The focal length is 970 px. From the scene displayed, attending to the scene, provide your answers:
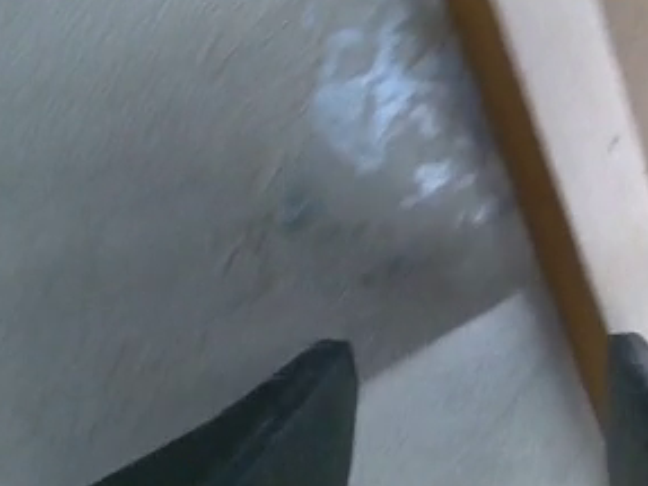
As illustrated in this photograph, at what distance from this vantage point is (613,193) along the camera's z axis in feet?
0.50

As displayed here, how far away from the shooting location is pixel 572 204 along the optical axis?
150 millimetres

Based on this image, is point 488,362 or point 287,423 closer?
point 287,423

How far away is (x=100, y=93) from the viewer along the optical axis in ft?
0.45

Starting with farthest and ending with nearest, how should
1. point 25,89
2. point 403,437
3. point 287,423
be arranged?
point 403,437 > point 25,89 > point 287,423

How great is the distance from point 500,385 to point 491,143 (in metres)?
0.04

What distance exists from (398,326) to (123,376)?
4.2 cm

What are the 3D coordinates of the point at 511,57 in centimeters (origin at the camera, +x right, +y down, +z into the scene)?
(2.8, -2.8, 14.2)

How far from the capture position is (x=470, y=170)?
154mm

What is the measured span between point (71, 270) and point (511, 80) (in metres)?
0.07

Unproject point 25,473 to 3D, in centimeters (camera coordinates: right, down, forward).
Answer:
(-4.1, 3.2, 15.0)

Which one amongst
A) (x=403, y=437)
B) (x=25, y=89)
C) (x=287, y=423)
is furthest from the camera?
(x=403, y=437)

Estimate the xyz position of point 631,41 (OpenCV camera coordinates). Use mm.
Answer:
(51, -34, 155)

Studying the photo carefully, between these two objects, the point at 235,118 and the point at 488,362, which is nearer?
the point at 235,118

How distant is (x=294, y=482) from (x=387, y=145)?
0.06 metres

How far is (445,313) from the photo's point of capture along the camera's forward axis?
0.16 meters

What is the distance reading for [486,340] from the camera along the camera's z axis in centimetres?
16.4

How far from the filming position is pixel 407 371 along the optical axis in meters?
0.16

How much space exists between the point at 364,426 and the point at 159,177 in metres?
0.05

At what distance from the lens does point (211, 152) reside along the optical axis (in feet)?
0.47

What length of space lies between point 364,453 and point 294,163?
5.1 centimetres

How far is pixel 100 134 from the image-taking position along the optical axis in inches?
5.49
